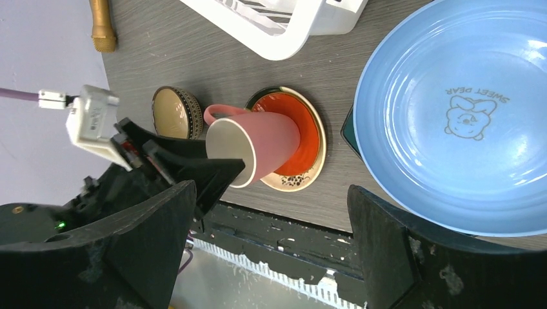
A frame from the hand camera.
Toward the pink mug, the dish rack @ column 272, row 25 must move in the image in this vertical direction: down.
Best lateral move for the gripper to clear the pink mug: right.
